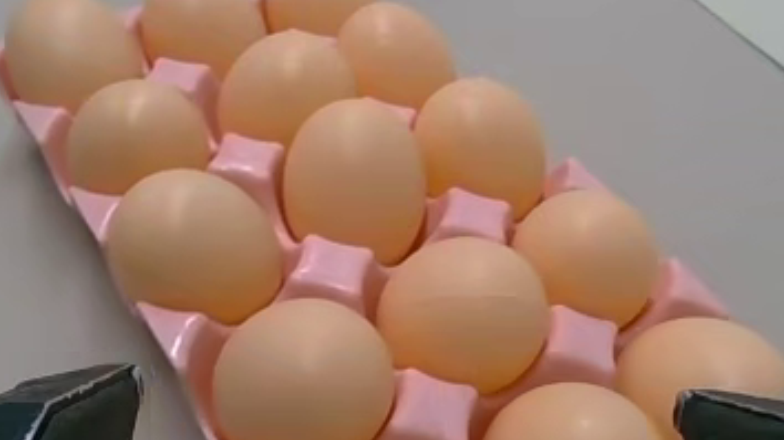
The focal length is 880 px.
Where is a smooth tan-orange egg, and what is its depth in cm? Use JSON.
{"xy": [69, 43], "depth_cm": 26.3}
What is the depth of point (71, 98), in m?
0.262
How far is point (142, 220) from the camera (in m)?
0.208
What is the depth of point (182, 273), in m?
0.206
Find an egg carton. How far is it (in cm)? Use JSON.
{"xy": [439, 418], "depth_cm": 19.4}
